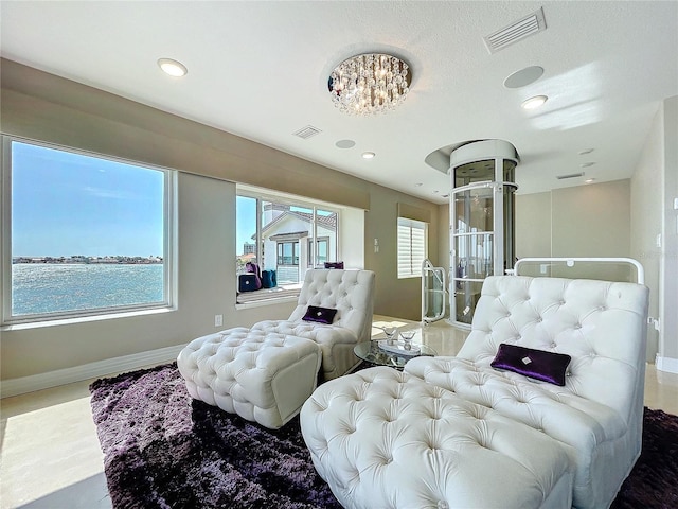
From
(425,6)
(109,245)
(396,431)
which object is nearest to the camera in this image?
(396,431)

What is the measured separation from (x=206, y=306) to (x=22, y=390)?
56.2 inches

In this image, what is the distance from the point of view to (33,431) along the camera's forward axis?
170 cm

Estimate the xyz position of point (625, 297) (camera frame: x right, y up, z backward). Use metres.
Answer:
(1.31, -0.20, -1.33)

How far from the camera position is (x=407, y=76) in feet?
7.26

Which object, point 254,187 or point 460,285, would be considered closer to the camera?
point 254,187

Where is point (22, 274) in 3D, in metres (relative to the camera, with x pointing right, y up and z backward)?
(-2.48, -0.15, -2.28)

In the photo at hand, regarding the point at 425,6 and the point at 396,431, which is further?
the point at 425,6

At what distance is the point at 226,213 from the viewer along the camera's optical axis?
11.0 ft

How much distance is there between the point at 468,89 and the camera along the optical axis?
2.39 meters

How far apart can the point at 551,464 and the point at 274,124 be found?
3.23 metres

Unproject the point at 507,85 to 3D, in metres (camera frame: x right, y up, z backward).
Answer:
(1.36, 1.36, -2.34)

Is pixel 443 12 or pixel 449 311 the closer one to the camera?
pixel 443 12

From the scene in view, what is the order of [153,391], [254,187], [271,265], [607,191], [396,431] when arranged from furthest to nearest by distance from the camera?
[607,191] → [271,265] → [254,187] → [153,391] → [396,431]

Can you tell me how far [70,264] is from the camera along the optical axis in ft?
8.21

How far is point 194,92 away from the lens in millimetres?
2480

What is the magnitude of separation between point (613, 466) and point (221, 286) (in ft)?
10.8

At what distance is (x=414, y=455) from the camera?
879 millimetres

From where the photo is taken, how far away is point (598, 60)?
2.03m

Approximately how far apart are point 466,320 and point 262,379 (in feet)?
11.8

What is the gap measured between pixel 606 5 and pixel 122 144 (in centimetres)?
354

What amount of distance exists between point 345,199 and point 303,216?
29.5 inches

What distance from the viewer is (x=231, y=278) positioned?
3410 millimetres
